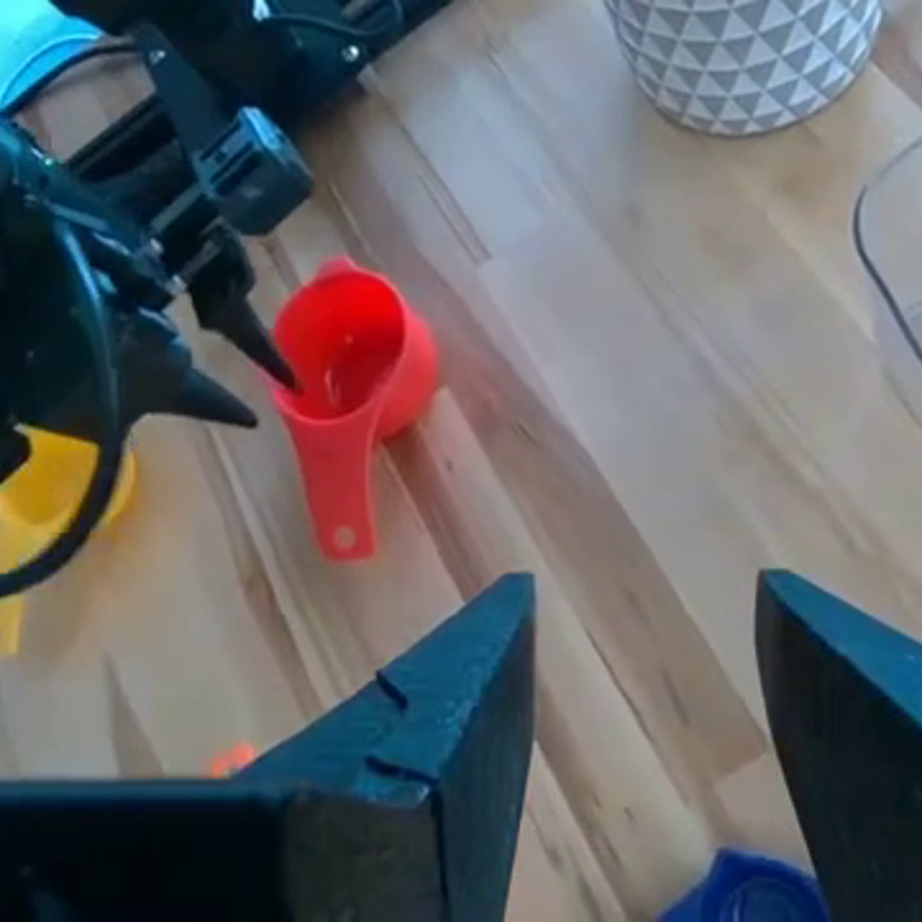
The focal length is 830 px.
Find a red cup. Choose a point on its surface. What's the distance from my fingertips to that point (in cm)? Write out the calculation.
Where the fingertips would meet: at (656, 606), depth ≈ 10.9 cm
Red cup: at (352, 336), depth ≈ 42.6 cm
Ahead = object depth − fingertip depth = 42.6 − 10.9 = 31.7 cm
Right of the fingertips ≈ -12.5 cm
Down from the fingertips ≈ -8.4 cm
Total distance = √(ahead² + right² + down²) = √(31.7² + (-12.5)² + (-8.4)²) = 35.1 cm
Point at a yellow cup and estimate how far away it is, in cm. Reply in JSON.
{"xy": [34, 500], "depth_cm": 45.0}
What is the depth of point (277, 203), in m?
0.31
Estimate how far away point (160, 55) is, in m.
0.52
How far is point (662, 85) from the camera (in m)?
0.40
